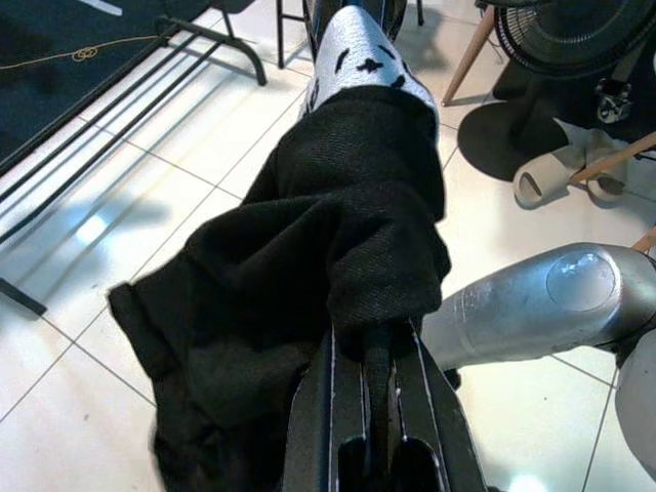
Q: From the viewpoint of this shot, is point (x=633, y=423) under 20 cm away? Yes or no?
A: no
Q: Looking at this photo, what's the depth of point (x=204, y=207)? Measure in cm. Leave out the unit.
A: 114.1
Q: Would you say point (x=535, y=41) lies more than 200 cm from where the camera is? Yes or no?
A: no
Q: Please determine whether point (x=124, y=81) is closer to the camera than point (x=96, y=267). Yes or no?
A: no
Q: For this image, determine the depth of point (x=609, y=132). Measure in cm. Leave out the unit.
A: 120.7
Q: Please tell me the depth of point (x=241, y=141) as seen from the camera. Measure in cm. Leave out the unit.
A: 126.1
